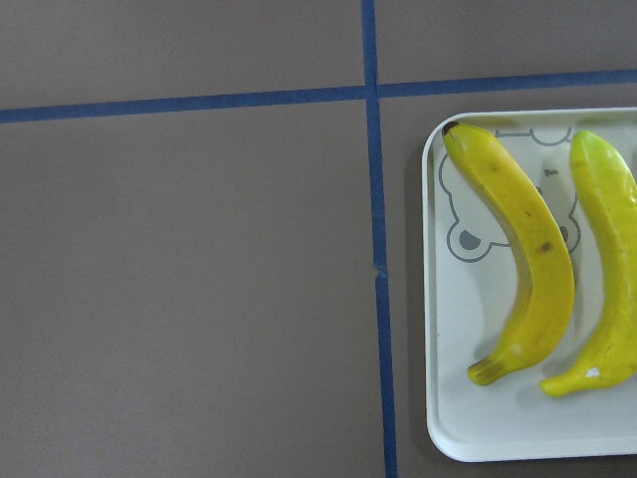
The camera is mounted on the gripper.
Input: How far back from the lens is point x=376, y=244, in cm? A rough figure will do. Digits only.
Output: 36
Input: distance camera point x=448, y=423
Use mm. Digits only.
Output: 367
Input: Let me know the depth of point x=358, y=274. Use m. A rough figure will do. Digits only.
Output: 0.36
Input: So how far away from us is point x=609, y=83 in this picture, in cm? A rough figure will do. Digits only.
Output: 35
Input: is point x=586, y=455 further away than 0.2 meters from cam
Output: yes
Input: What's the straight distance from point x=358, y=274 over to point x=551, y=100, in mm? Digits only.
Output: 196
